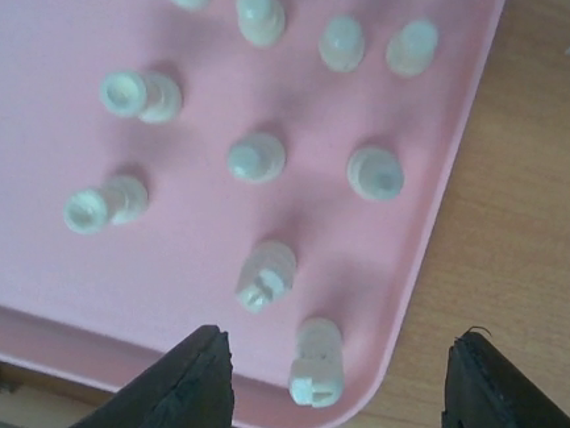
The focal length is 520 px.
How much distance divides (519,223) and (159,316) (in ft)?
0.43

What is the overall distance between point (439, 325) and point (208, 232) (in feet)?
0.29

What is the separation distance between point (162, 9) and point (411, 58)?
8.6cm

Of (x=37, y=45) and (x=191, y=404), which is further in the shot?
(x=37, y=45)

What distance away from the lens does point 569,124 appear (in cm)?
17.1

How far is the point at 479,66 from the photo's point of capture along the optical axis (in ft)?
0.52

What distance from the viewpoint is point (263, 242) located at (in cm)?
18.2

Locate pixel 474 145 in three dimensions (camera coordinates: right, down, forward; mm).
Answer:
(67, -24, 175)

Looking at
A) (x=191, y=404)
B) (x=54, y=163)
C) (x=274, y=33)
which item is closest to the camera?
(x=191, y=404)

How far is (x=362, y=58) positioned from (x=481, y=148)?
0.05 meters

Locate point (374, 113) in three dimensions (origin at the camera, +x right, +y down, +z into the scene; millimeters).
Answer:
(31, -35, 174)

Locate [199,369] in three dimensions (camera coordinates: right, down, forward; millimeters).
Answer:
(-12, 22, 78)

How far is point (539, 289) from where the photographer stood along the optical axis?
7.11 inches

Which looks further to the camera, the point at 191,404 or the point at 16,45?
the point at 16,45

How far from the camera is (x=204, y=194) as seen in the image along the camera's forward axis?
7.22 inches

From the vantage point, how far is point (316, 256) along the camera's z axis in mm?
183

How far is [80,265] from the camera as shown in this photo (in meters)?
0.19

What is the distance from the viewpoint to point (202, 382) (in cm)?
8.0

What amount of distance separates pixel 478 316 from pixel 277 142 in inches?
3.77

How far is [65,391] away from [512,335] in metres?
0.16

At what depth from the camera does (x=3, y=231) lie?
0.19m

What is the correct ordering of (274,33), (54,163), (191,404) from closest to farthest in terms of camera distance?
1. (191,404)
2. (274,33)
3. (54,163)
